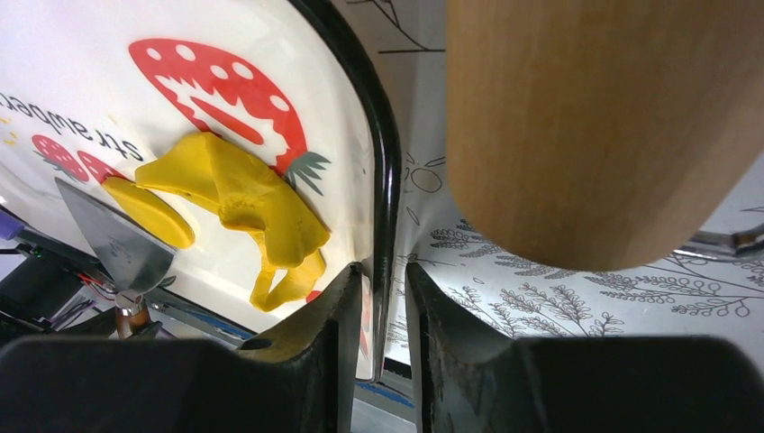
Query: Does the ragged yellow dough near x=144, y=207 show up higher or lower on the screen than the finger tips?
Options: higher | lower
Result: higher
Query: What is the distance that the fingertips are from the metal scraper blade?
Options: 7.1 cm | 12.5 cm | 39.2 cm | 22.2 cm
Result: 22.2 cm
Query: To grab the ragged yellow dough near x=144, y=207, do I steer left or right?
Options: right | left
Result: left
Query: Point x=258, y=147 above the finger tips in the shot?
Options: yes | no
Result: yes
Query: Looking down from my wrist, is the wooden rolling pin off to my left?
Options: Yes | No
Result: No
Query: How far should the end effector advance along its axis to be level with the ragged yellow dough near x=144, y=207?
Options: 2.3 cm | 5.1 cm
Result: 5.1 cm
